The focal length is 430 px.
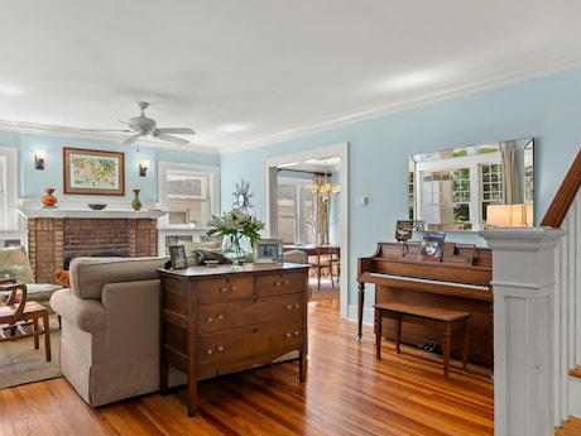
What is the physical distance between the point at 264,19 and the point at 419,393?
285 cm

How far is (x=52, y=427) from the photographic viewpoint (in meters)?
2.60

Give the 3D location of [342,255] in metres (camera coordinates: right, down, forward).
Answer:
(0.68, 0.49, 5.53)

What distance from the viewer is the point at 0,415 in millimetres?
2805

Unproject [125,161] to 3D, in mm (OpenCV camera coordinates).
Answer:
(-2677, -922, 7151)

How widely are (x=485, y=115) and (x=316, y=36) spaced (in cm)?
195

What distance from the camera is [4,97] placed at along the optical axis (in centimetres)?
493

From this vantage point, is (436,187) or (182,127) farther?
(182,127)

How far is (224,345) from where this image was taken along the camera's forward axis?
291cm

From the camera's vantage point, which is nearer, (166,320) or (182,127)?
(166,320)

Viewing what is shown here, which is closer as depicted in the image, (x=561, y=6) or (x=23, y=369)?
(x=561, y=6)

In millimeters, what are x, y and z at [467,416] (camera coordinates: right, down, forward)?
(1114, 1244, 2655)

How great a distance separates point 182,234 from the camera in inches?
302

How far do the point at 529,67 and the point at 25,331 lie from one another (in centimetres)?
569

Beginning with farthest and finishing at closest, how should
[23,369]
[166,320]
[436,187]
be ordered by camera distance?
[436,187] > [23,369] > [166,320]

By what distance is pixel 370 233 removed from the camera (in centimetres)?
524

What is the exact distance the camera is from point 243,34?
3.29m

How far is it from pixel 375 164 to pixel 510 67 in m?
1.78

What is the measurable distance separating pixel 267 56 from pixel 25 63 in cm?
212

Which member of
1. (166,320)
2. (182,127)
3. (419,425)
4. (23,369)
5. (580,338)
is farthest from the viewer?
(182,127)

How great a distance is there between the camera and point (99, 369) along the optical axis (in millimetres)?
2866

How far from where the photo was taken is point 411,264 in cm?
407

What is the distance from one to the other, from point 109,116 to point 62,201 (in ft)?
5.39
